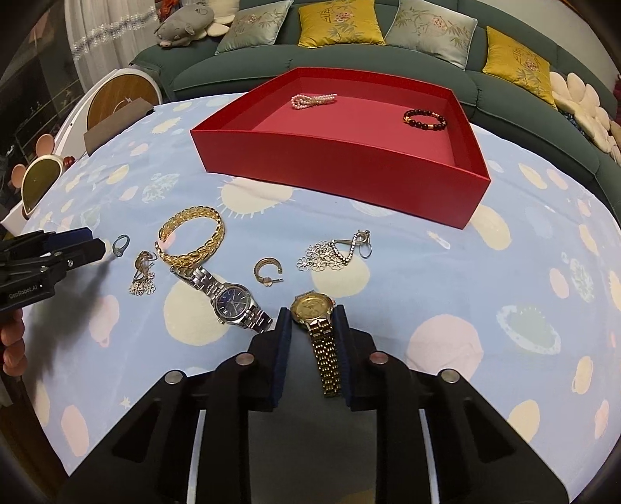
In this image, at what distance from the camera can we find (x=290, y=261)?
14.9 cm

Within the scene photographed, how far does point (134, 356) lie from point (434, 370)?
0.18 meters

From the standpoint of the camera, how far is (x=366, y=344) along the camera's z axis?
89 millimetres

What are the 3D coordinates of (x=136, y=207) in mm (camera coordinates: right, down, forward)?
(-181, -45, 198)

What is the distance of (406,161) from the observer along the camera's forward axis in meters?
0.13

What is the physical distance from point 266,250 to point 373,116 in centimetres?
23.6

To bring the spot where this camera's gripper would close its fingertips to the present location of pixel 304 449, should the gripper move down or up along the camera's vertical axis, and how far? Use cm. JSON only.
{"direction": "down", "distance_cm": 6.0}

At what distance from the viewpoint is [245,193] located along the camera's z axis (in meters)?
0.19

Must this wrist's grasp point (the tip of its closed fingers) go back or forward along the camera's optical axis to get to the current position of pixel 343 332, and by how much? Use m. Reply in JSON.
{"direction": "back", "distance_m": 0.031}

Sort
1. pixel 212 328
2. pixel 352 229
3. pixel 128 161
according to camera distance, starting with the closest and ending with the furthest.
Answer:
pixel 212 328, pixel 352 229, pixel 128 161

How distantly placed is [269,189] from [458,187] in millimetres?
143

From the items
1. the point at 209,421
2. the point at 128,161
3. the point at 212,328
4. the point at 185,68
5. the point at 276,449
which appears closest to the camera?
the point at 209,421

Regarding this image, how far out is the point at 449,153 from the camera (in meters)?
0.21

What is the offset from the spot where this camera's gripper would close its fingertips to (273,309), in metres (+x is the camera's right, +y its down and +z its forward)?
(-0.022, -0.003, 0.002)

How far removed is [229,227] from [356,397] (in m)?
0.14

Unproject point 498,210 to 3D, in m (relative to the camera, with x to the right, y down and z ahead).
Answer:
(0.171, -0.037, 0.165)

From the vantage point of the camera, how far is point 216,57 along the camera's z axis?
0.88 metres

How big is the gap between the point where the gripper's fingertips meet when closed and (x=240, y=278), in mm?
51

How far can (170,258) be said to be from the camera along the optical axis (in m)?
0.15

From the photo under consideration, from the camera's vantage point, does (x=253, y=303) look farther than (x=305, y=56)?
No

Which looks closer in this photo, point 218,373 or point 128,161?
point 218,373

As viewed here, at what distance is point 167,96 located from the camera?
0.96 metres

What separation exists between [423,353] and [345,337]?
52mm

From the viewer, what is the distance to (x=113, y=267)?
0.513ft

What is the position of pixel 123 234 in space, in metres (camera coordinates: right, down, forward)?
(-0.180, -0.016, 0.178)

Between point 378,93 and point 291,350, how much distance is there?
352 millimetres

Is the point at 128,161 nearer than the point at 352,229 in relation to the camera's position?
No
